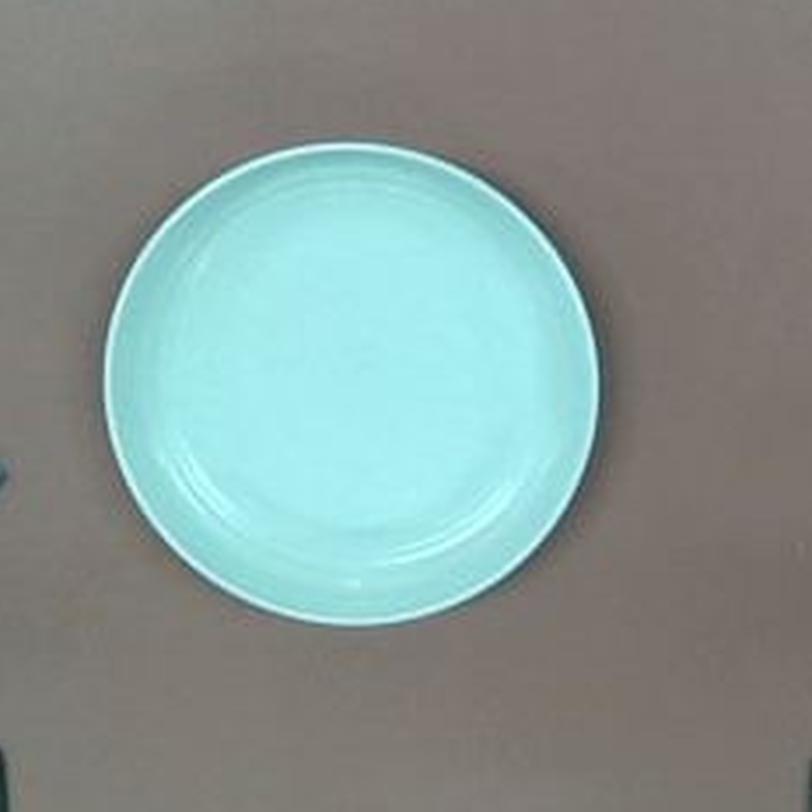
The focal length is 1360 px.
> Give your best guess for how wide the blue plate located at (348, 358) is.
Around 0.198 metres, I'd say.
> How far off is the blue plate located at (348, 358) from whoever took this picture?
Close to 0.564 metres.
